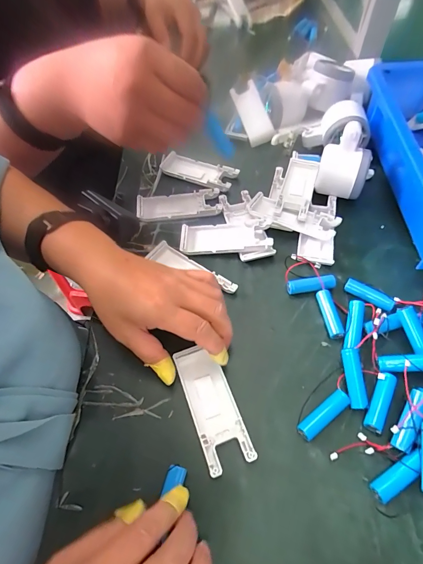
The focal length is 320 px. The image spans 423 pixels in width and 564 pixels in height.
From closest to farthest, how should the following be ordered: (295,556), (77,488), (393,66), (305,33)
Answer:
1. (295,556)
2. (77,488)
3. (393,66)
4. (305,33)

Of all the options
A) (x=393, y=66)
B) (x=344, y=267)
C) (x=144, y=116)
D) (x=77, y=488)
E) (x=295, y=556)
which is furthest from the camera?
(x=393, y=66)

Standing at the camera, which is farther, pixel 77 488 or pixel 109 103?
pixel 109 103

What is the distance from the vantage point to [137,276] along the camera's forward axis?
0.275 m

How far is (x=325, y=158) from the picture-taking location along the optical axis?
15.65 inches

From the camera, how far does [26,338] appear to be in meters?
0.244

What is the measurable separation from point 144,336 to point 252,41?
74.6 centimetres

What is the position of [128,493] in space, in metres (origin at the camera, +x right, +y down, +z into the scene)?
(-0.065, 0.166, 0.250)

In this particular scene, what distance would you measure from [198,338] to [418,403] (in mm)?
183

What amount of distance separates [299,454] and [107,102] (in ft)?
1.169

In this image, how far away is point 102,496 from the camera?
0.820 feet

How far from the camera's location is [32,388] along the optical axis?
236 mm

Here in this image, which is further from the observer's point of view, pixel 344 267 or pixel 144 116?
pixel 344 267

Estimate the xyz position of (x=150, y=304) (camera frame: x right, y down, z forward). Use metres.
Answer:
(-0.049, 0.018, 0.259)

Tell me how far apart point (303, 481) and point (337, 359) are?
4.29 inches

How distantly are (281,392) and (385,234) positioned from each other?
23.0 centimetres

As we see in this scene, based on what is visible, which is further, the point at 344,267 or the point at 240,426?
the point at 344,267

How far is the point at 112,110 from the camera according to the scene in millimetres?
304

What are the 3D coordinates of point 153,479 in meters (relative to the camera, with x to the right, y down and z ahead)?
(-0.046, 0.159, 0.254)

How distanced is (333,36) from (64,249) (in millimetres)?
704

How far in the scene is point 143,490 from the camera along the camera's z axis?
9.86 inches

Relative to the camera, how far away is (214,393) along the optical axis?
28.7 cm

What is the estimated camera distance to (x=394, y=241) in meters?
0.369
